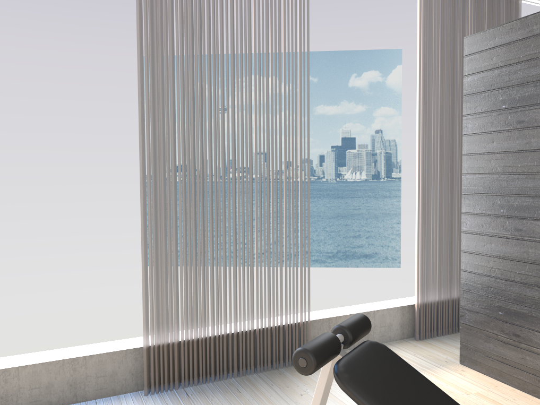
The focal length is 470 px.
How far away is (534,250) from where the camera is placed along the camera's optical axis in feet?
8.63

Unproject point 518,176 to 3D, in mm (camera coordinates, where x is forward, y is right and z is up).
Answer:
(2708, 1429, 150)

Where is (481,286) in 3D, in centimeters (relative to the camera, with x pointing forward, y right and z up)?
(296, 133, -53)

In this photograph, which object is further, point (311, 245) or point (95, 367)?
point (311, 245)

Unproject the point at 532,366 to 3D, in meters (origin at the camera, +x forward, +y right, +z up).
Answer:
(2.66, 1.48, -0.93)

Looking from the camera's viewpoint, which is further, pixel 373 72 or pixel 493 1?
pixel 373 72

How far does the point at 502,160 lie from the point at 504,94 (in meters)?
0.38

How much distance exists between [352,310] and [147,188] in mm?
1779

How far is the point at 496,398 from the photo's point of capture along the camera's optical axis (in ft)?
8.68

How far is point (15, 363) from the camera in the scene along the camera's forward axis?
252 cm

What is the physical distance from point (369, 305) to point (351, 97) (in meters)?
29.5

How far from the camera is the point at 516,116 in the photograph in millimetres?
2707

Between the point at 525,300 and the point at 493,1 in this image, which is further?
the point at 493,1

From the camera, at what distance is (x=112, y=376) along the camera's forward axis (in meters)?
2.70

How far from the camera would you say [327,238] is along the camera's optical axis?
106ft

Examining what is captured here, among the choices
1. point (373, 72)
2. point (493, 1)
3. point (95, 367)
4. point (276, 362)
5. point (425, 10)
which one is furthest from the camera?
point (373, 72)

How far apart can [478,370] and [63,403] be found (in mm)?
2501

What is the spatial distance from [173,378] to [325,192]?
2974cm

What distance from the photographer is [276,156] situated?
3.00m

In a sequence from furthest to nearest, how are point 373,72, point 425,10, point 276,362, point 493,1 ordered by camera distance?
1. point 373,72
2. point 493,1
3. point 425,10
4. point 276,362

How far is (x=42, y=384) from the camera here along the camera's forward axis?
254 cm

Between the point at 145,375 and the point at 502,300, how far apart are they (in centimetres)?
215

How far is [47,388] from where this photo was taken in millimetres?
2556
